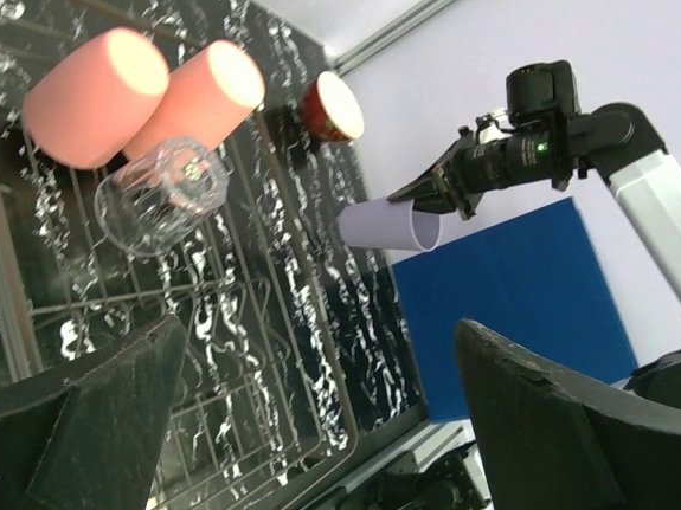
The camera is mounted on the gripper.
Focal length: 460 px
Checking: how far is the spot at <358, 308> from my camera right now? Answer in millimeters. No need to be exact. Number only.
713
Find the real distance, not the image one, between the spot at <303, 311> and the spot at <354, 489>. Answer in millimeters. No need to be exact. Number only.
229
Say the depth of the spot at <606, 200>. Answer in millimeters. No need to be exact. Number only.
740
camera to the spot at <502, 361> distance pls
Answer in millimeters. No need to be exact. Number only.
112
